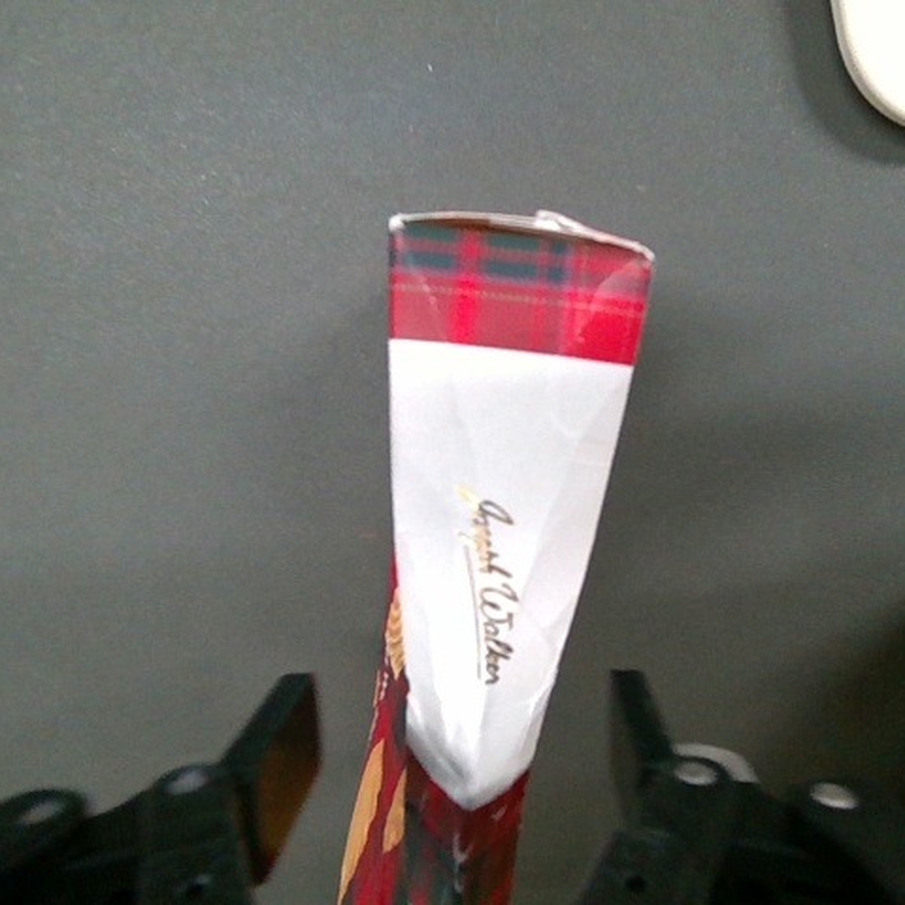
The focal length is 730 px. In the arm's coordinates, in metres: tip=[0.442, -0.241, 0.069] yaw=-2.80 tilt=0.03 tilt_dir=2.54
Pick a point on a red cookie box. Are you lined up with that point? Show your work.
Red cookie box: at (502, 547)
Going straight down, the gripper lands at: (456, 696)
Offset right in the picture ≈ 0.010 m
Offset up in the picture ≈ 0.047 m
Picture right, in the arm's axes = (cos(yaw), sin(yaw)) = (cos(-2.80), sin(-2.80)) = (-0.942, -0.335)
Picture up, in the arm's axes = (-sin(yaw), cos(yaw)) = (0.335, -0.942)
Move = offset right × picture right + offset up × picture up = 0.010 × (-0.942, -0.335) + 0.047 × (0.335, -0.942) = (0.006, -0.048) m
Target = tip + move = (0.442, -0.241) + (0.006, -0.048) = (0.448, -0.289) m
Length of the move = √(0.006² + (-0.048)²) = 0.048 m
Lined up (within 0.02 m)? 0.048 ≥ 0.02, so no
